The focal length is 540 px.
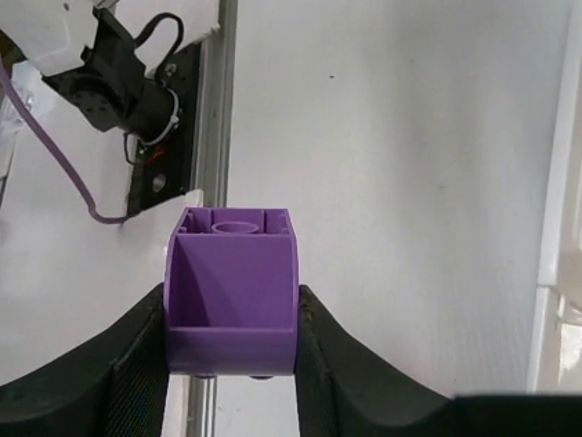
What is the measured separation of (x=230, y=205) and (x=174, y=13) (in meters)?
0.323

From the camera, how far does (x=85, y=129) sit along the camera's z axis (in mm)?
748

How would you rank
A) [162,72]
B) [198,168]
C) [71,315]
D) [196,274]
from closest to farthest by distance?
[196,274]
[198,168]
[71,315]
[162,72]

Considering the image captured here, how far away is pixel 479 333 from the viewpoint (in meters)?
0.320

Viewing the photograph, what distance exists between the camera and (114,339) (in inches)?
4.00

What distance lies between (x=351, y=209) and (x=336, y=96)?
109mm

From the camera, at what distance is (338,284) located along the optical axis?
0.394m

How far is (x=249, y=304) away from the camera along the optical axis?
5.34 inches

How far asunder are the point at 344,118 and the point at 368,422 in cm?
40.4

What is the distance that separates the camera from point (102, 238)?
61.6cm

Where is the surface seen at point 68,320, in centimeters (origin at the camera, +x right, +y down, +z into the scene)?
(-25.7, 11.7, 60.5)

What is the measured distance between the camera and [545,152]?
33.4 centimetres

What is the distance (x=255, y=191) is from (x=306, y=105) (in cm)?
8.8

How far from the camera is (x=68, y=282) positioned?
634 millimetres

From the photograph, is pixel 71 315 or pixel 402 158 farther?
pixel 71 315

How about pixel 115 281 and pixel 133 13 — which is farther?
pixel 133 13

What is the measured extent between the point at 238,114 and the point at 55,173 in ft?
1.206

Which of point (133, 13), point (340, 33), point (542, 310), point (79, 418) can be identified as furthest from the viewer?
point (133, 13)

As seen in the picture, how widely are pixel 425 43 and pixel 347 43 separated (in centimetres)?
7.8

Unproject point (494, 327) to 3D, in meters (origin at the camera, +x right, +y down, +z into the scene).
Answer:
(0.117, 0.063, 0.316)

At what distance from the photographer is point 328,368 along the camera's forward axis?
3.52 inches

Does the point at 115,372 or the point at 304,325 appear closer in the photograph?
the point at 115,372

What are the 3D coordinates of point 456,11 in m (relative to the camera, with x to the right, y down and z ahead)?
(0.123, -0.153, 0.414)
